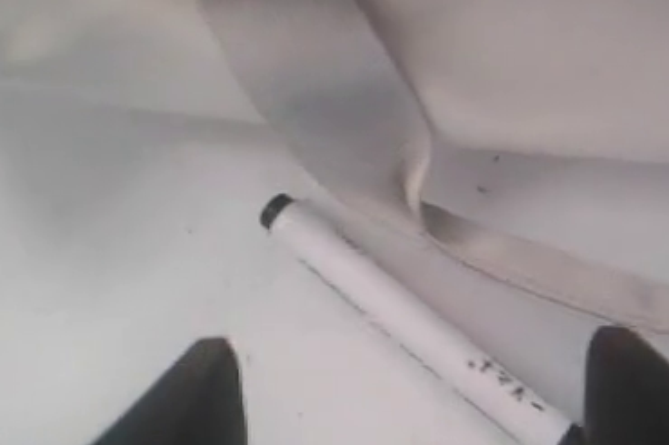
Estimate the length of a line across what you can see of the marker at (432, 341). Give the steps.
Actual size ≈ 1.4 cm
Opposite edges: (418, 360), (449, 322)
Size in pixels = √((449 - 418)² + (360 - 322)²) = 49 px
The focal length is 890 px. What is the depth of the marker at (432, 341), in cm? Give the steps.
Depth = focal length · actual size / size in pixels = 890 · 1.4 / 49 = 25.4 cm
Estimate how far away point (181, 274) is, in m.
0.28
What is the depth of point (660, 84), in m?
0.22
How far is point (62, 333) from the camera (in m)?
0.28
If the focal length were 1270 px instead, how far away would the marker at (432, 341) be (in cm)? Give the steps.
Depth = focal length · actual size / size in pixels = 1270 · 1.4 / 49 = 36.3 cm
